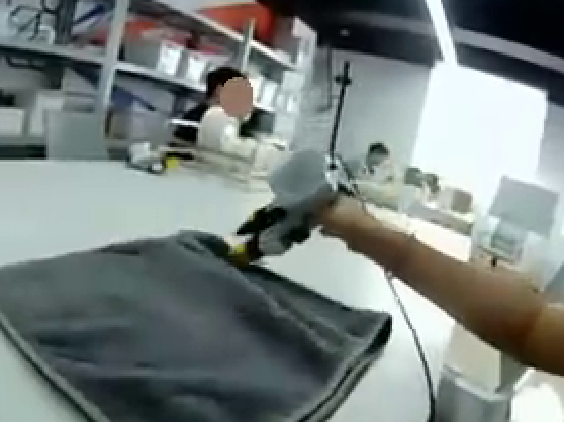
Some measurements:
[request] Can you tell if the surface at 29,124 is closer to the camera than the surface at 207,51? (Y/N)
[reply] Y
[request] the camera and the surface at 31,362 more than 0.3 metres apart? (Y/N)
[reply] N
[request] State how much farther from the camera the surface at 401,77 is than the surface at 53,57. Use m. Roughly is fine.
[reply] 2.5
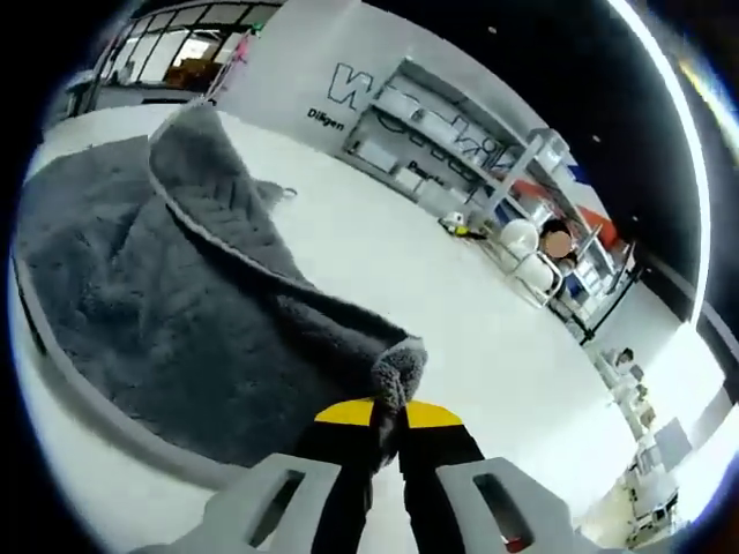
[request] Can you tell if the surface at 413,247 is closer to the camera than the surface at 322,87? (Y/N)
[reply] Y
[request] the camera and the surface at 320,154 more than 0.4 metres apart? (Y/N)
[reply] Y
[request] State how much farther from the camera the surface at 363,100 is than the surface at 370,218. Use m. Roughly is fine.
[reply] 1.7
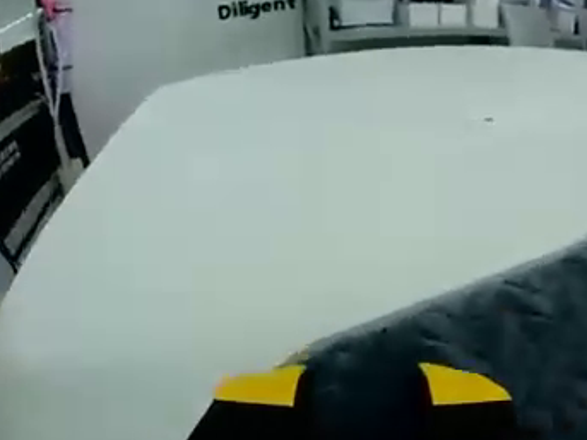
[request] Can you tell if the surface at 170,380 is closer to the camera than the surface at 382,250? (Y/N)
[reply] Y
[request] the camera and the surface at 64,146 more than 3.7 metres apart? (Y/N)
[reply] N
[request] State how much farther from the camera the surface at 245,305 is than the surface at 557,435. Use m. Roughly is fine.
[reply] 0.1
